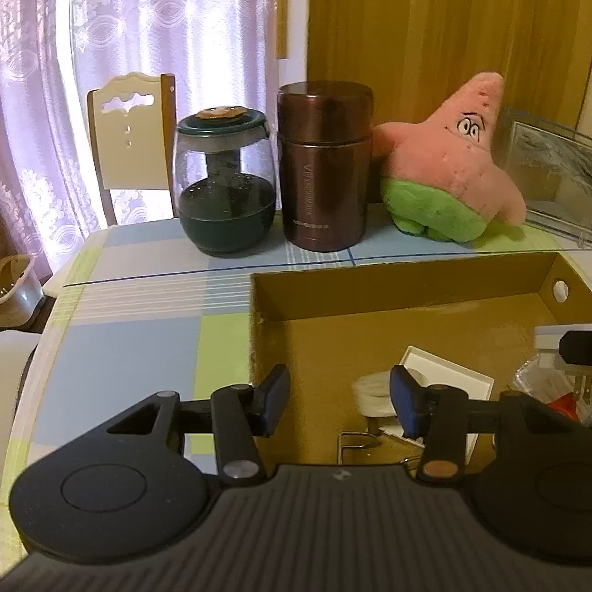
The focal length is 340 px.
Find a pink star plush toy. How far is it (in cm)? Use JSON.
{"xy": [446, 168], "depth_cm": 36.6}
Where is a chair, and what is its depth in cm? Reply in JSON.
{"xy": [132, 136], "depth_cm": 83.4}
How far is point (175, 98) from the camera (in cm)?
78.7
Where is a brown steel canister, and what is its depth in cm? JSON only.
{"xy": [325, 165], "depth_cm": 35.1}
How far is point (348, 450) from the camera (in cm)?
23.7
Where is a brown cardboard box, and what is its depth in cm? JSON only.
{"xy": [396, 278], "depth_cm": 31.8}
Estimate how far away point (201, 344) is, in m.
0.302
